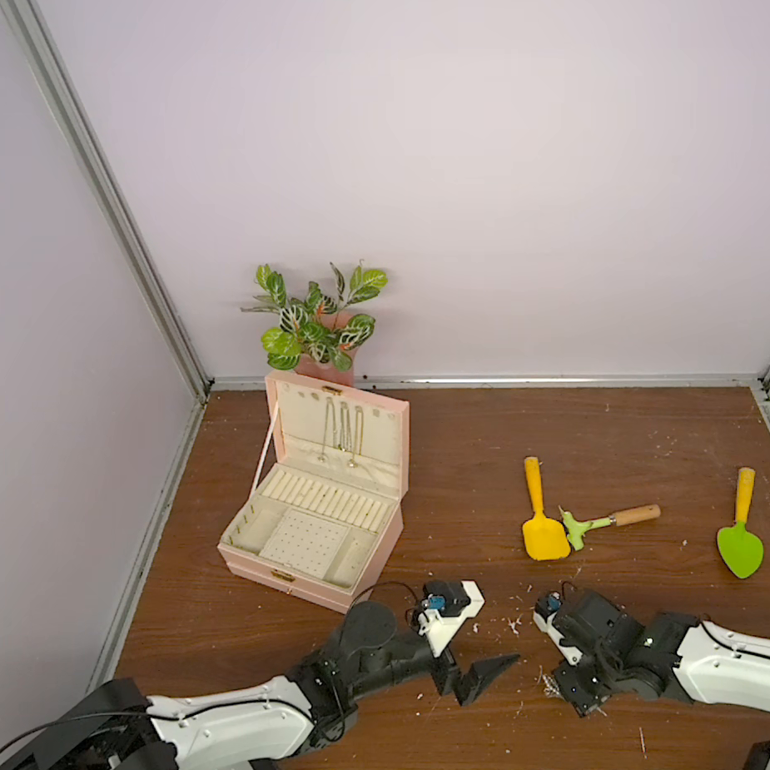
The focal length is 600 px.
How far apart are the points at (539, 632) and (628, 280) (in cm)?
63.1
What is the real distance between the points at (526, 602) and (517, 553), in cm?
8.5
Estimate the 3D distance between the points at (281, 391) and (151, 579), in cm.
37.9
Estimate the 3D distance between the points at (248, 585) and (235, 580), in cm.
2.4
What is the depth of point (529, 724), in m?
0.825
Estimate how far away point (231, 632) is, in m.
0.913
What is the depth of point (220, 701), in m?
0.539
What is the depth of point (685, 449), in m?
1.136
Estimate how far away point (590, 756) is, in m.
0.799
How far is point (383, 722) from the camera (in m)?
0.835
